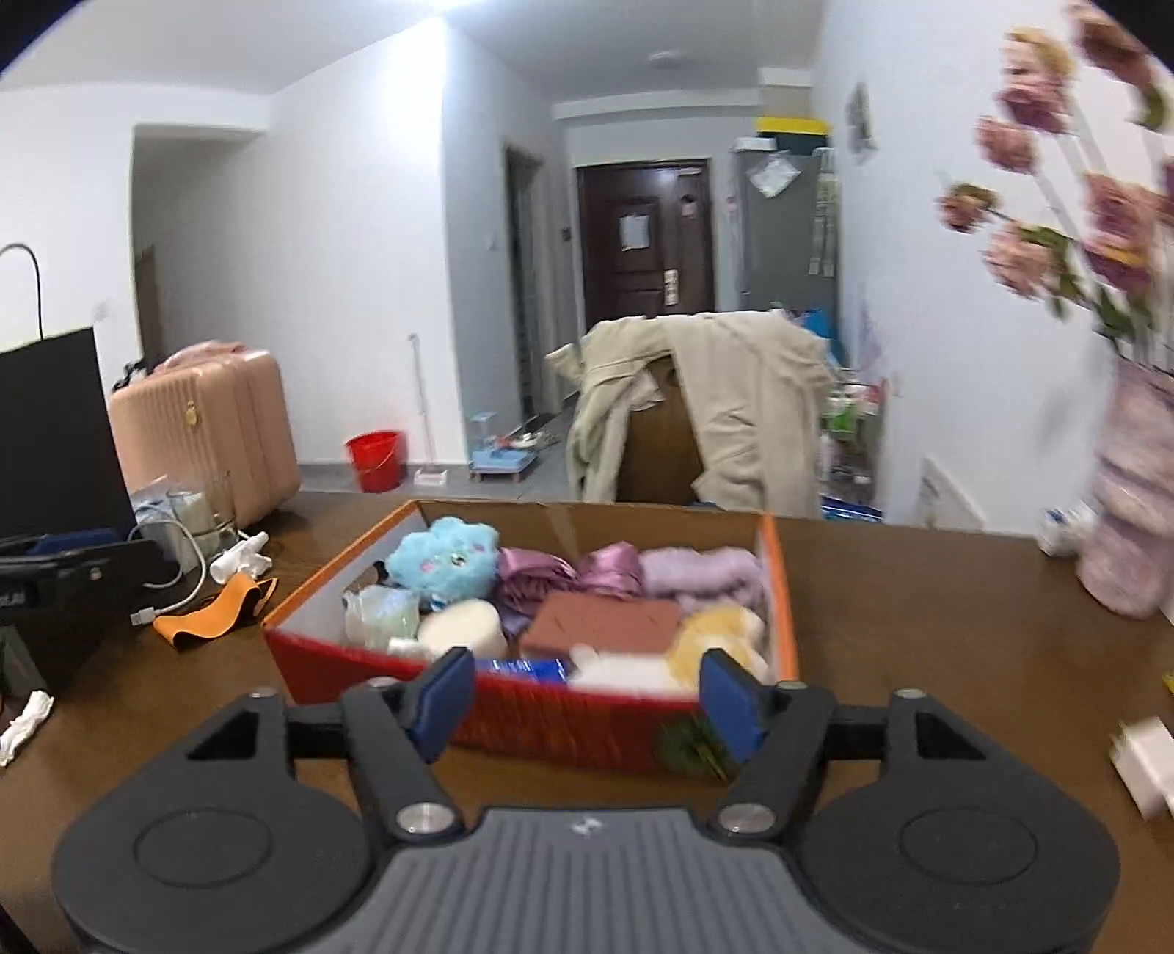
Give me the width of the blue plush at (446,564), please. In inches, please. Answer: 3.4 in
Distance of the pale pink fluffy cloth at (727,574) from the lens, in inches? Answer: 15.8 in
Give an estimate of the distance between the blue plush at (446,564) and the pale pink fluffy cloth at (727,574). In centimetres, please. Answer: 21.2 cm
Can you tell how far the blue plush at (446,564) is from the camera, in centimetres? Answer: 40.1 cm
